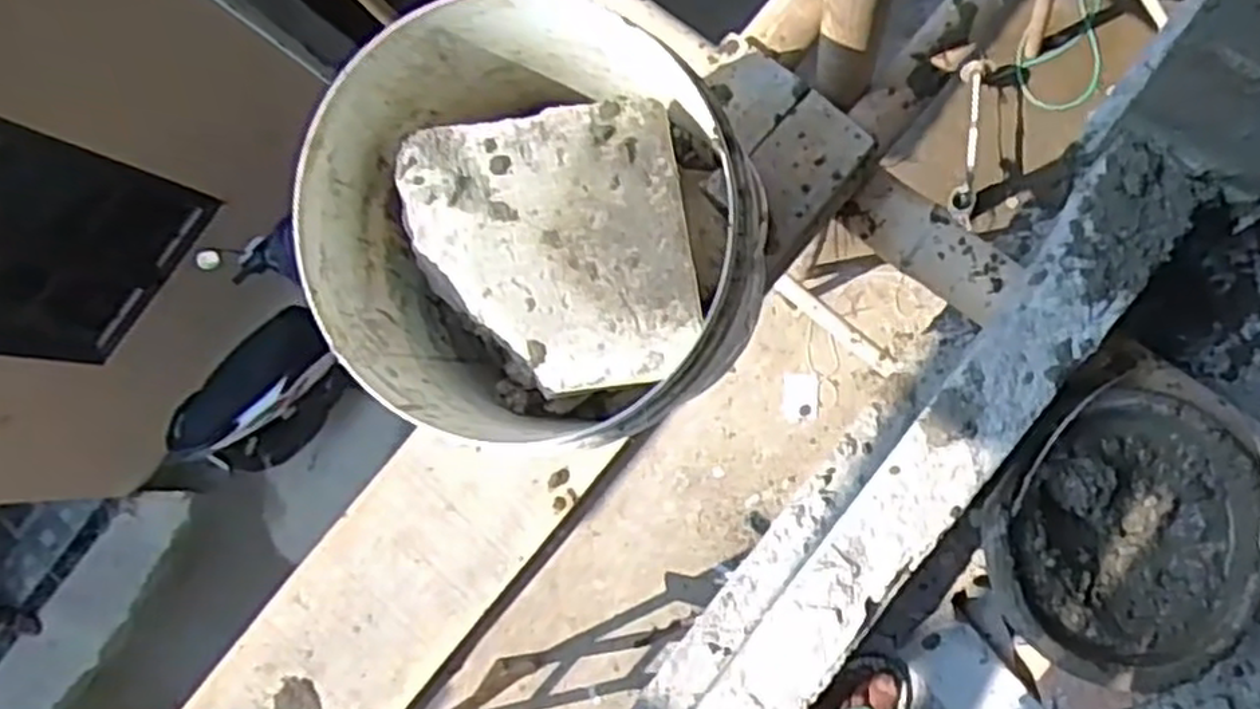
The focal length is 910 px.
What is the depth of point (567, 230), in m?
0.618
